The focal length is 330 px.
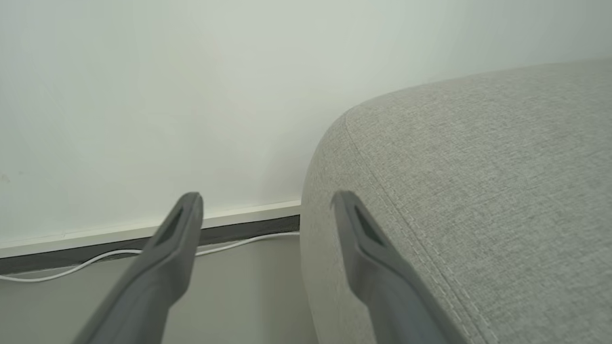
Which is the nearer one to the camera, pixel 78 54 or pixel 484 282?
pixel 484 282

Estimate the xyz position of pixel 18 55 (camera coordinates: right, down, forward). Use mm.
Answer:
(-333, -137, 342)

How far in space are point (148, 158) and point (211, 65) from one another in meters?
0.167

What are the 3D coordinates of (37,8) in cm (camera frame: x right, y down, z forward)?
(-29.1, -18.0, 32.2)

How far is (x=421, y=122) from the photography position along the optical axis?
0.253m

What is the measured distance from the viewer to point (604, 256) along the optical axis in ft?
0.485

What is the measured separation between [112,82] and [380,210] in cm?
36.1

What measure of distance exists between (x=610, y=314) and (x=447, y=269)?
2.26 inches

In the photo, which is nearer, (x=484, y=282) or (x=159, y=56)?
(x=484, y=282)

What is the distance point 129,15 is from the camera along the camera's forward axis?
1.157ft

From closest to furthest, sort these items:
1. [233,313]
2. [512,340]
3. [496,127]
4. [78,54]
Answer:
1. [512,340]
2. [496,127]
3. [78,54]
4. [233,313]

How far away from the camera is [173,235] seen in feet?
0.305

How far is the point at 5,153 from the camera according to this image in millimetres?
401

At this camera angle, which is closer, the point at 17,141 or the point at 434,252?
the point at 434,252

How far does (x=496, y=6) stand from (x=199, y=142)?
42.2 cm

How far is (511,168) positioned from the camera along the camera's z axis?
0.643 feet

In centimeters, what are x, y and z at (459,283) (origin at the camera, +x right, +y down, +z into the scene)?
(6.9, 5.1, 16.2)

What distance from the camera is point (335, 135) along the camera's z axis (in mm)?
298

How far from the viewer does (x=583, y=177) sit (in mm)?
181

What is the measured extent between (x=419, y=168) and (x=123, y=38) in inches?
13.87

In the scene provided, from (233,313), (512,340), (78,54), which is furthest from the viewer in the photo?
(233,313)

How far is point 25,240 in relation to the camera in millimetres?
489

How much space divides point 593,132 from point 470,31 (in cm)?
30.4
